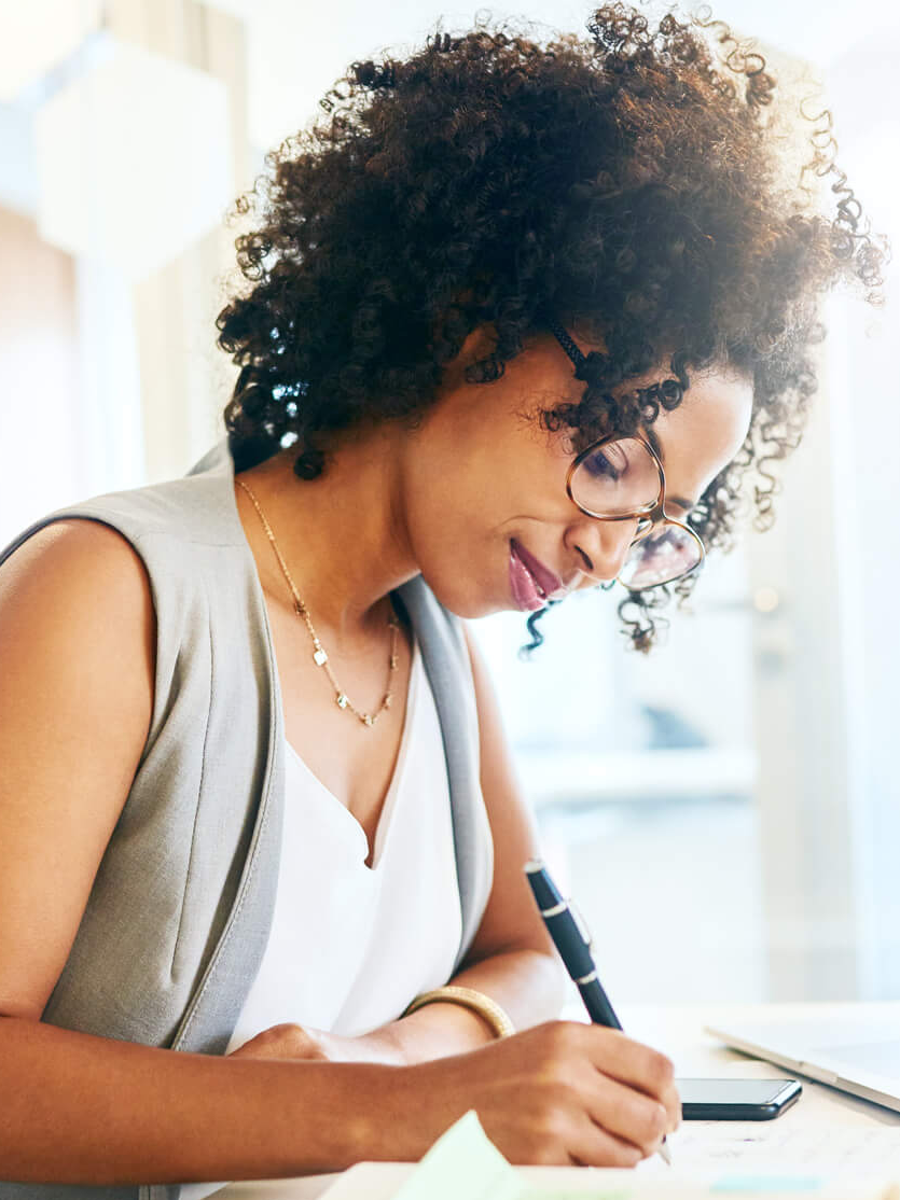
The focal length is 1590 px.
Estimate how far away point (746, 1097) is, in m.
0.935
